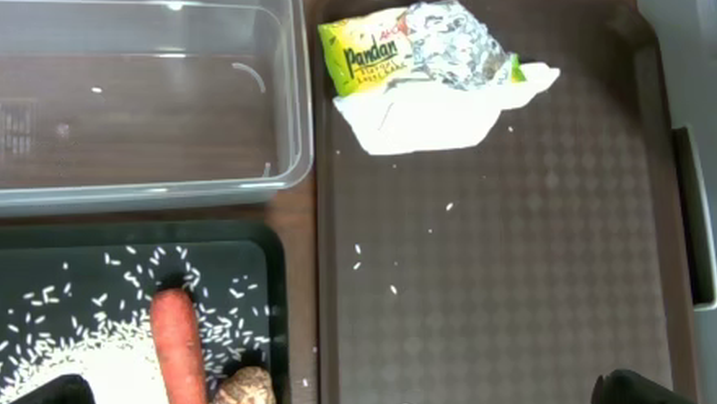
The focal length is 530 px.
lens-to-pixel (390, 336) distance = 38.0 cm
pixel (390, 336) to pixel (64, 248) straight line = 23.0 cm
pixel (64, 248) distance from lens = 34.4 cm
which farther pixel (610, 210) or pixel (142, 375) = pixel (610, 210)
